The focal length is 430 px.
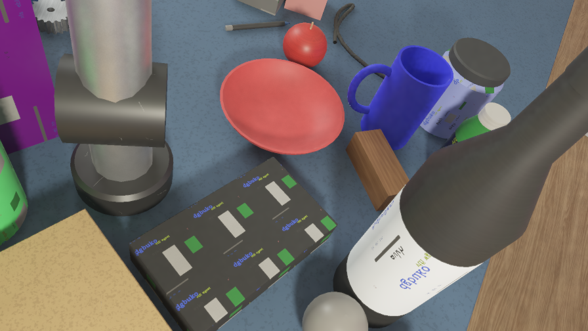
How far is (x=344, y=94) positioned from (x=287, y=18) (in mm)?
166

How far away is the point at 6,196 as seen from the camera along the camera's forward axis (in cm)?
33.9

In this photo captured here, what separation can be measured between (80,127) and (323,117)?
0.29 meters

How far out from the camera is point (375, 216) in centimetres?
48.5

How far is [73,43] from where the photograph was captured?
0.959 ft

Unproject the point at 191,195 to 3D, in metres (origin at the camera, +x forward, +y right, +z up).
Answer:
(0.442, -0.105, -0.031)

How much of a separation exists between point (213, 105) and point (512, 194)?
0.36 meters

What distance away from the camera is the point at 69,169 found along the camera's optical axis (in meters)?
0.43

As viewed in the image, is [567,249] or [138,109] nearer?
[138,109]

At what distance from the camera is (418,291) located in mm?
329

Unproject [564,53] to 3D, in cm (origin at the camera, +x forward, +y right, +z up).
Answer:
(235.1, 147.6, 61.0)

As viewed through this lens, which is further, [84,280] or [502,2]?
[502,2]

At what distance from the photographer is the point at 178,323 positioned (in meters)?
0.36

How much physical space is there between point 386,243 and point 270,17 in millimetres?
444

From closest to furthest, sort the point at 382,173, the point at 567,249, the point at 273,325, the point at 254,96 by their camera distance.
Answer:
1. the point at 273,325
2. the point at 382,173
3. the point at 254,96
4. the point at 567,249

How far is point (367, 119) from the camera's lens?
0.54 meters

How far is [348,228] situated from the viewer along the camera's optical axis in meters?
0.47
